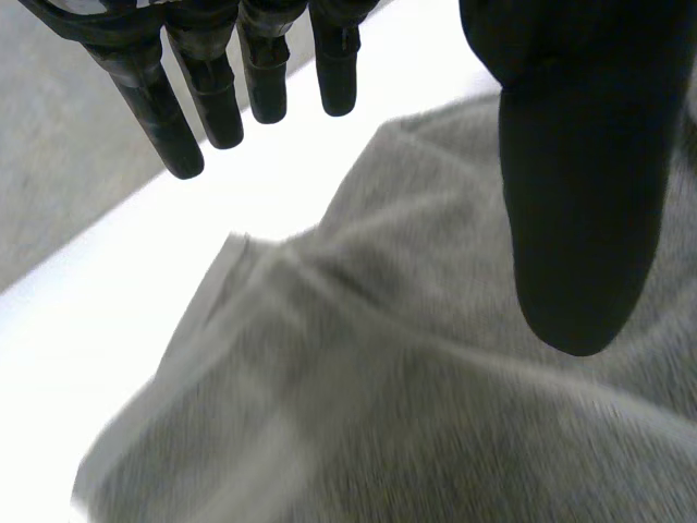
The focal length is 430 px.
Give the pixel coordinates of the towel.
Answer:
(413, 392)

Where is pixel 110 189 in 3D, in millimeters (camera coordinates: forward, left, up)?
(674, 379, 121)

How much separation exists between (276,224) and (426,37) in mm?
379

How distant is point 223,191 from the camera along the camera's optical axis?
0.53 metres

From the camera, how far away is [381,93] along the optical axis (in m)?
0.52

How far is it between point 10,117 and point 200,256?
393 mm

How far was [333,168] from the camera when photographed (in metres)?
0.44

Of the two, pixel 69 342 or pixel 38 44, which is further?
pixel 38 44

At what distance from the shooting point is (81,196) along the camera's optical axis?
25.76 inches

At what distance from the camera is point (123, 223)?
0.61 metres

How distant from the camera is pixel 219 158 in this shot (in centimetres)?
61.7

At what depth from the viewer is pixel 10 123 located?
1.897 ft

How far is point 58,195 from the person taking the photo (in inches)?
25.09

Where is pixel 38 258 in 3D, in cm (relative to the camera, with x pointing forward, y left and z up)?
(64.8, 47.6, 1.0)

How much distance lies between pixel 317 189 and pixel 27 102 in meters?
0.46

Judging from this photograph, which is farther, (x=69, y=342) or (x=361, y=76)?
(x=361, y=76)

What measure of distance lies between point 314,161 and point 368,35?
39.3 centimetres
